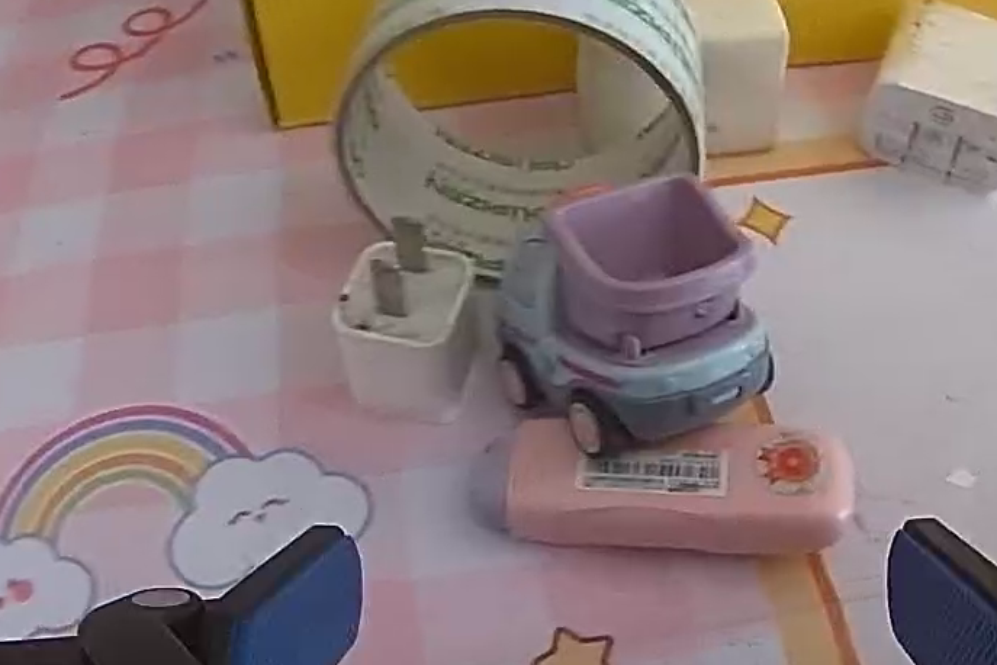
> Find the cream block located at [739, 61] in the image. Is the small white plug adapter to the right or left of it?
(a) right
(b) left
b
> In the wrist camera image, does the white charger need to be moved right or left to be at the cream block located at [739, 61]?
(a) right
(b) left
b
> Looking at this image, is the pink eraser case located at [677, 490] placed to the right or the left of the white charger?
(a) right
(b) left
b
